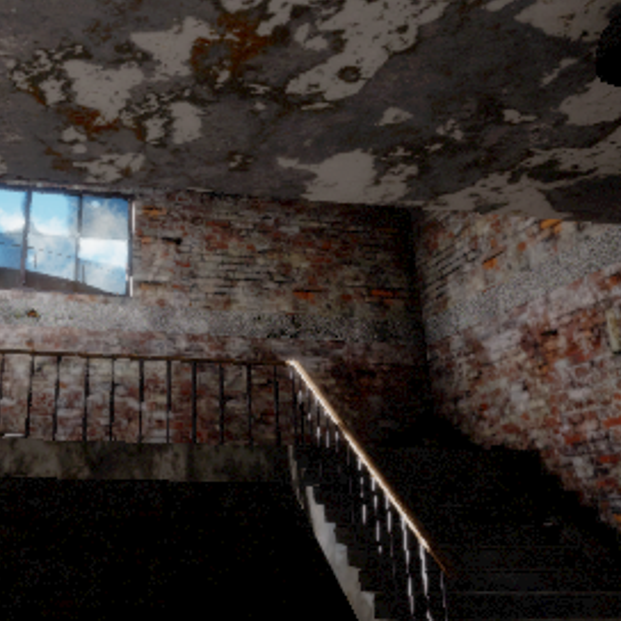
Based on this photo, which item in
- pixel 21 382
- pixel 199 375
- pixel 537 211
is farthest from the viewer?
pixel 199 375

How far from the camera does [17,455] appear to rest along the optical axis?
6.15 metres

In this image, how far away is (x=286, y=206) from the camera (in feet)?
31.2

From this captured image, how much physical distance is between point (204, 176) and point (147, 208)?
450 centimetres

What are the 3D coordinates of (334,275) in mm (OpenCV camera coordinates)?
(234, -499, 9498)

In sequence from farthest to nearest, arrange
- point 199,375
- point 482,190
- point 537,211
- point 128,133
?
point 199,375, point 537,211, point 482,190, point 128,133

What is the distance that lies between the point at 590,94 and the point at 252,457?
4.28 metres

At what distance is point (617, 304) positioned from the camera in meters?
6.77

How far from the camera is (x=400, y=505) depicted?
522cm

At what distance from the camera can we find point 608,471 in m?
6.89

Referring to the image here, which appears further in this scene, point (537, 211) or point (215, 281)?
point (215, 281)

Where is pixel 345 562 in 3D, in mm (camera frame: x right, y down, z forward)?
(190, 1793, 5752)

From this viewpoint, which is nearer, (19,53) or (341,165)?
(19,53)

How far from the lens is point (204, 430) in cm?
841

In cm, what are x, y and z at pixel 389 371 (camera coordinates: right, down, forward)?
(86, 67, 942)

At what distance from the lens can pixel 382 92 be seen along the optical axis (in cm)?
377

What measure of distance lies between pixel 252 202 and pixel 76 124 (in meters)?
5.61

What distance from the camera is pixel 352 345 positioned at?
9337mm

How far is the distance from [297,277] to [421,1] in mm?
6314

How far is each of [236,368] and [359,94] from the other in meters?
5.39

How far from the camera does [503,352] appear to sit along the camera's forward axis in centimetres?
822

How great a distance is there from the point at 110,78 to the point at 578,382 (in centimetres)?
529

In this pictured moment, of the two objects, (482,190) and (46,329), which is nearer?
(482,190)
